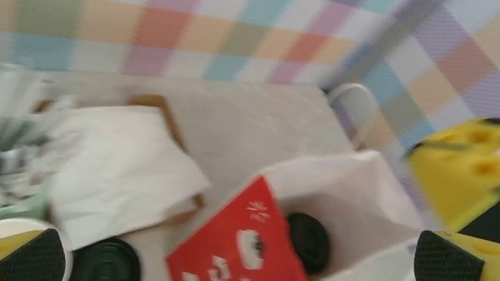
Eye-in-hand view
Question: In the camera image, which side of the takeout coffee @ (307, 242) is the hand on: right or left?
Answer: left

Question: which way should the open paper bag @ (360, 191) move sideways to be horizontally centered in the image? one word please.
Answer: left

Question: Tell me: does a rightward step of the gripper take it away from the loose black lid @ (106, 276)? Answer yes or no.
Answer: Yes.

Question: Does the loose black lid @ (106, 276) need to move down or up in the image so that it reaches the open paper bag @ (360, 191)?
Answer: up

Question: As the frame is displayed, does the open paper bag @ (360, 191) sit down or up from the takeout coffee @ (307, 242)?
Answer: up

